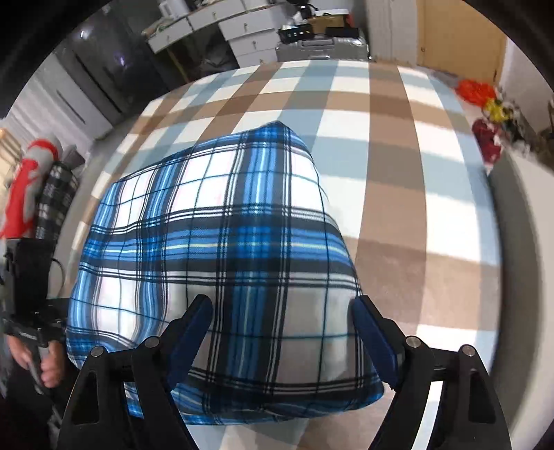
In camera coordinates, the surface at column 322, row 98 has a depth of 26.4 centimetres.
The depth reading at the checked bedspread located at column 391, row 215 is 17.0 centimetres.
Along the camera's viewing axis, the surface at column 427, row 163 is 18.2 centimetres out.
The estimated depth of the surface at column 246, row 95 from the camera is 31.8 centimetres.
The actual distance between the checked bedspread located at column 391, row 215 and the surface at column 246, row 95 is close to 32.3 centimetres.
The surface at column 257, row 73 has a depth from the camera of 35.8 centimetres.
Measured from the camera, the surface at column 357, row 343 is 10.1 centimetres away.
